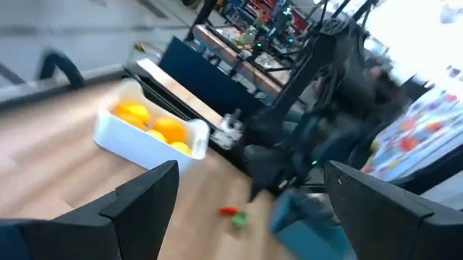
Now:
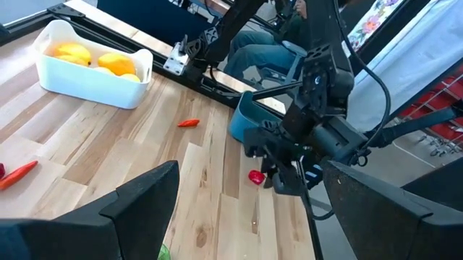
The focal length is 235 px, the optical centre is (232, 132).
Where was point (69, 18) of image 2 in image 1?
[139, 77]
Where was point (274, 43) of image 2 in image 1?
hidden
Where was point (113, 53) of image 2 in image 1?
[170, 118]
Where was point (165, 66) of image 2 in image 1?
[214, 138]
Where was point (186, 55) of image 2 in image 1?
[235, 129]
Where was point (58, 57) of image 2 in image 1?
[119, 115]
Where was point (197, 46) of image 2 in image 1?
[253, 126]
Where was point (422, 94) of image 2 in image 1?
out of view
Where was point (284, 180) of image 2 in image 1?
out of view
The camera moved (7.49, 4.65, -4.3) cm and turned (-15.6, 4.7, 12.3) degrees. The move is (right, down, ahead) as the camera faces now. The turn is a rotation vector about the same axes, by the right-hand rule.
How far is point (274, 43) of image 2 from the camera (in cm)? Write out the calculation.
In image 1: hidden, so can't triangulate
Depth: about 218.1 cm
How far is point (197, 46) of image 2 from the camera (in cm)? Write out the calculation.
In image 1: (253, 126)
Lens distortion: small
Corrected for the turn = (253, 126) rotated by (15.6, -4.7, -12.3) degrees = (225, 58)
Parallax in x = 225 - 197 = 28 px
Pixels from centre = 225 - 232 = -7 px
Depth = (focal length * move right - pixels from centre * move ahead) / parallax = (235 * 7.49 - (-7) * (-4.3)) / 28 = (1760.15 - 30.1) / 28 = 1730.05 / 28 = 61.8 cm
